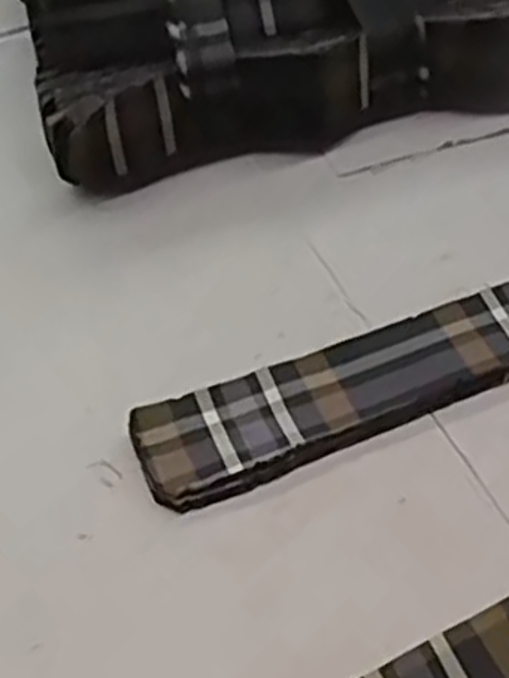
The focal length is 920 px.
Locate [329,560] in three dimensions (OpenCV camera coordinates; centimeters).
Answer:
(2.9, 8.5, 34.8)

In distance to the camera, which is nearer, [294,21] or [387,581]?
[387,581]

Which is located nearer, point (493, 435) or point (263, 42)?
point (493, 435)

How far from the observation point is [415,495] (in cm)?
36.9

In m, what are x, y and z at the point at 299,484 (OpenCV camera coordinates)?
(0.018, 0.059, 0.369)

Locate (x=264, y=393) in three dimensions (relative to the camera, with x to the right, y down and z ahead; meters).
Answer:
(0.005, 0.023, 0.385)

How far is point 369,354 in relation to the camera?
1.303 ft

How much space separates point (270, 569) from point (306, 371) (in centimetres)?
8.9

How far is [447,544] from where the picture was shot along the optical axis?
1.165 ft

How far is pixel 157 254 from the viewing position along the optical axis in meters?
0.45

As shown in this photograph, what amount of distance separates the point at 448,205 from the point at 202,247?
0.406 ft

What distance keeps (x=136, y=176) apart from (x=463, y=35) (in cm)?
19.7

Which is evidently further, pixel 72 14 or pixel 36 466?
pixel 72 14

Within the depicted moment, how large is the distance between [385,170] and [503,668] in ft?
0.83

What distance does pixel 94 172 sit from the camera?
0.45m

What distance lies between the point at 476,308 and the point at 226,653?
0.19m

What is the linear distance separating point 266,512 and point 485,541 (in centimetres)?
8.7

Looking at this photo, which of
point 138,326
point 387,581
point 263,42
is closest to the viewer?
point 387,581

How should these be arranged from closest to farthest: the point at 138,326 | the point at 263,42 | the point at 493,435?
1. the point at 493,435
2. the point at 138,326
3. the point at 263,42

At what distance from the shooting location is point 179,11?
1.481ft

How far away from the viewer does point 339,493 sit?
0.37 meters

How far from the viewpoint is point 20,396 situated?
39.9cm

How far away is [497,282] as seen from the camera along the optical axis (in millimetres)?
423
